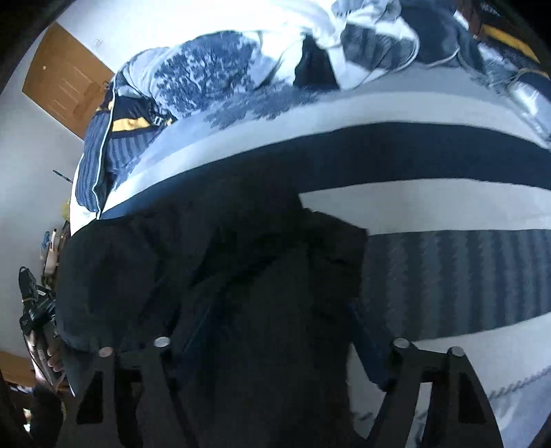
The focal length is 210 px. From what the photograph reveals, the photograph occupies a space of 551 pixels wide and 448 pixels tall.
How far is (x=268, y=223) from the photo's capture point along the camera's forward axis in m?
0.20

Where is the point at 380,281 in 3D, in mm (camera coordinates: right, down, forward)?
(94, 35, 179)

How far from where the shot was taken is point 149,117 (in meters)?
0.51

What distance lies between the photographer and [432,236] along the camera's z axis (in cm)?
17.0

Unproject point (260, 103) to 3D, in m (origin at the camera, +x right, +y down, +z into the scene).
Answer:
(-0.039, -0.281, 0.360)

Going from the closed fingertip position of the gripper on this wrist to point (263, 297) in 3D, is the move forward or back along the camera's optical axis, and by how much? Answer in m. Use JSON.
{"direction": "forward", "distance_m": 0.040}

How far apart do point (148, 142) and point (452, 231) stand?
2.631 feet

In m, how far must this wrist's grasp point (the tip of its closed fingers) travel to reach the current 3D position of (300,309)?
0.04

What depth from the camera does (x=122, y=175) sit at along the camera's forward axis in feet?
1.91

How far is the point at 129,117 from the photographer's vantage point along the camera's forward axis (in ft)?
1.57

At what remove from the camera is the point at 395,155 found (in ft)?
0.70

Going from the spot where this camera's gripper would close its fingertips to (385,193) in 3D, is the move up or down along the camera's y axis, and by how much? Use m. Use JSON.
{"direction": "up", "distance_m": 0.091}

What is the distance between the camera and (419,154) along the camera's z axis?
7.85 inches

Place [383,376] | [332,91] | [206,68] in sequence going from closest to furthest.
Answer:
[383,376] < [332,91] < [206,68]

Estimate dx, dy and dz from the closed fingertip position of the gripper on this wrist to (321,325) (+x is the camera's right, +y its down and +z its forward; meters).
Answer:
(0.031, 0.026, 0.021)

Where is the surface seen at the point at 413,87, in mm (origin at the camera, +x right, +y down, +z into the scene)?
(227, -265, 231)

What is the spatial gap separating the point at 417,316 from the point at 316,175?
193mm

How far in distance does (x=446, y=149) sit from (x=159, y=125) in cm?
76.8

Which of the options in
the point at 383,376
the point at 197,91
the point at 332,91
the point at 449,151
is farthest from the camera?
the point at 197,91

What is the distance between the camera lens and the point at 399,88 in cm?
24.0

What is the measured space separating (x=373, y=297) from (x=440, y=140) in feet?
0.72

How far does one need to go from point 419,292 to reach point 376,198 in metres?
0.11

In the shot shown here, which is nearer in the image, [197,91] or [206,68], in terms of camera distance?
[206,68]

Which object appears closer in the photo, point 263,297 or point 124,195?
point 263,297

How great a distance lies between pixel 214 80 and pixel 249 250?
439 millimetres

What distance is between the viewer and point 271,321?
0.16m

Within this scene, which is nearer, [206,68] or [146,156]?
[206,68]
